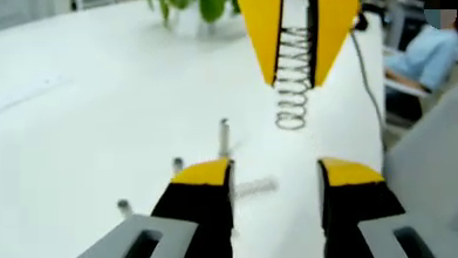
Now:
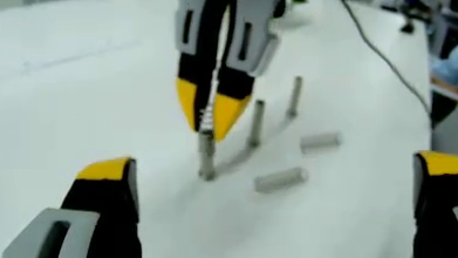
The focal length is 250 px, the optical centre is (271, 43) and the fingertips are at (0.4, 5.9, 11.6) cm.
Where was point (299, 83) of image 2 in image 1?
[226, 127]
